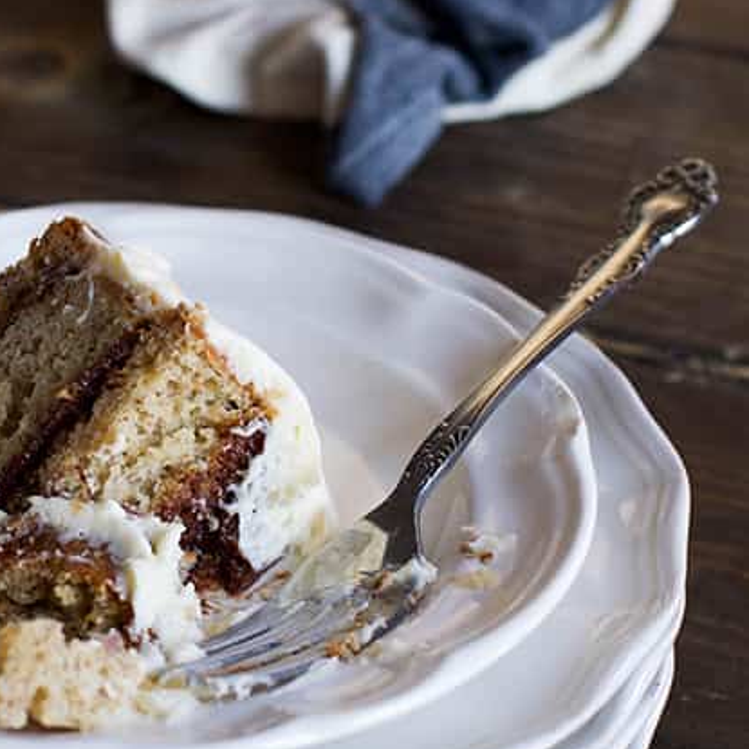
The actual distance between the silver fork located at (388, 533) and the slice of layered cake located at (103, 412) is close to 61 mm.
